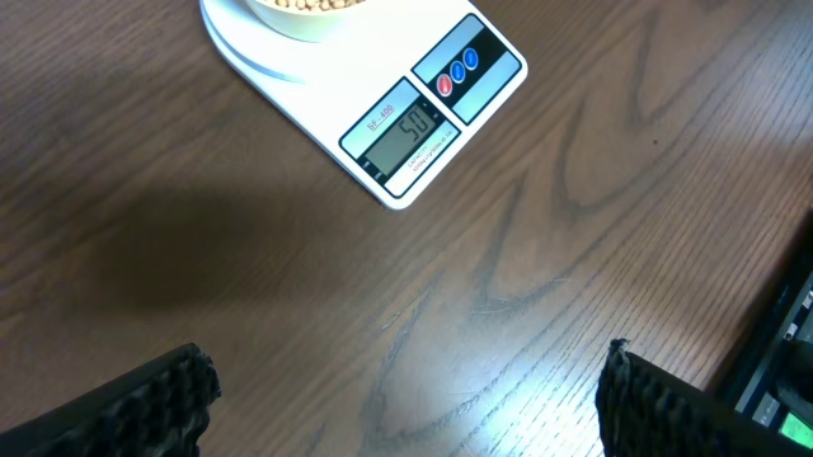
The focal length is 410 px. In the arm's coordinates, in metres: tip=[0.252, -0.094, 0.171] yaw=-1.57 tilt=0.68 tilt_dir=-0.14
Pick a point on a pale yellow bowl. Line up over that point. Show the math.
Pale yellow bowl: pixel (309, 26)
Where the gripper would land: (377, 338)
Offset right in the image ~ -0.046 m
Offset up in the image ~ 0.176 m
Image right, in the arm's axes = (cos(yaw), sin(yaw)) = (cos(-1.57), sin(-1.57)) = (0.001, -1.000)
Image up, in the arm's axes = (-sin(yaw), cos(yaw)) = (1.000, 0.001)
Move = offset right * image right + offset up * image up = -0.046 * (0.001, -1.000) + 0.176 * (1.000, 0.001) = (0.176, 0.046) m
New position = tip + move = (0.252, -0.094) + (0.176, 0.046) = (0.428, -0.048) m
Length of the move = sqrt(0.176**2 + 0.046**2) = 0.182 m
Already lined up (within 0.02 m)? 0.182 >= 0.02, so no
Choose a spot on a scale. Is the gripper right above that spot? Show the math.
Scale: pixel (390, 90)
Where the gripper would land: (377, 338)
Offset right in the image ~ 0.004 m
Offset up in the image ~ 0.163 m
Image right, in the arm's axes = (cos(yaw), sin(yaw)) = (cos(-1.57), sin(-1.57)) = (0.001, -1.000)
Image up, in the arm's axes = (-sin(yaw), cos(yaw)) = (1.000, 0.001)
Move = offset right * image right + offset up * image up = 0.004 * (0.001, -1.000) + 0.163 * (1.000, 0.001) = (0.163, -0.004) m
New position = tip + move = (0.252, -0.094) + (0.163, -0.004) = (0.415, -0.098) m
Length of the move = sqrt(0.163**2 + (-0.004)**2) = 0.163 m
Lined up (within 0.02 m)? 0.163 >= 0.02, so no
